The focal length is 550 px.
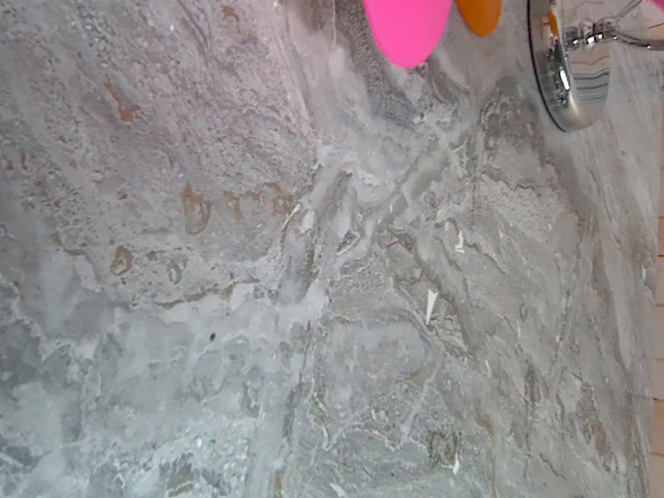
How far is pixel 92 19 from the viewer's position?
6.54 inches

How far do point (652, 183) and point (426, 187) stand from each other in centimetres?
58.3

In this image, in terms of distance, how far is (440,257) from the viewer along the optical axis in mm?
332

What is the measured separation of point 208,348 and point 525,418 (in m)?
0.298

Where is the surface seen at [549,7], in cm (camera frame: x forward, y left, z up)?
(44.4, -16.8, 17.8)

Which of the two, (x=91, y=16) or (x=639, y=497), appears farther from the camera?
(x=639, y=497)

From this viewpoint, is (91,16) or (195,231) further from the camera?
(195,231)

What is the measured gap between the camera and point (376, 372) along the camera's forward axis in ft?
0.923

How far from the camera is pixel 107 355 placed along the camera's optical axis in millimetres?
170

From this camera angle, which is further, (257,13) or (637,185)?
(637,185)

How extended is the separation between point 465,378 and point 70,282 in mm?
258

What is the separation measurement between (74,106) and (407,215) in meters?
0.188

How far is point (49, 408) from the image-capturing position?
0.156m

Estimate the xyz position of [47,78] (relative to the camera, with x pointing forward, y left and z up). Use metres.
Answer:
(0.155, 0.085, 0.047)

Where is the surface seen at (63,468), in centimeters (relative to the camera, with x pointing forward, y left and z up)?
(15.9, 8.0, -6.0)

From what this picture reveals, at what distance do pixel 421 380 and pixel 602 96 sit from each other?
348 mm

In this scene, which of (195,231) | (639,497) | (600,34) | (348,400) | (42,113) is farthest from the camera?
(639,497)

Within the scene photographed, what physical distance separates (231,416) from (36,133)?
117mm

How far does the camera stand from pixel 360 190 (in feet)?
0.896

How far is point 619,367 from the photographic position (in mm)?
616

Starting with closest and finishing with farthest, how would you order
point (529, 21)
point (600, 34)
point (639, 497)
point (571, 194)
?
point (529, 21) < point (600, 34) < point (571, 194) < point (639, 497)

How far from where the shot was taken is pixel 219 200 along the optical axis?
206 mm

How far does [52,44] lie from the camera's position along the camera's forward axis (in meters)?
0.156
